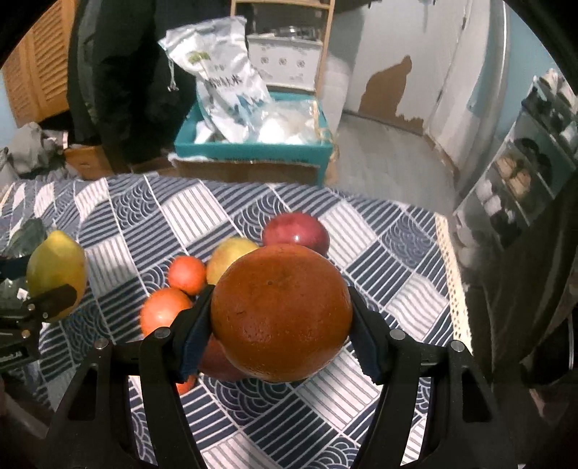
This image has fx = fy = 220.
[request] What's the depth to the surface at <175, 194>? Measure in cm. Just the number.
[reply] 30
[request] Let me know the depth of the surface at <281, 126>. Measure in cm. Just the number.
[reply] 47
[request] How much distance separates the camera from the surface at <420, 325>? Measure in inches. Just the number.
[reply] 9
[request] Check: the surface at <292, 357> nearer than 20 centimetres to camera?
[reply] yes
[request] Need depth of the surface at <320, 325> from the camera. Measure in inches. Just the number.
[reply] 3
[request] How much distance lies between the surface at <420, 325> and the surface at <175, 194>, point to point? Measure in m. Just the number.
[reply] 0.38
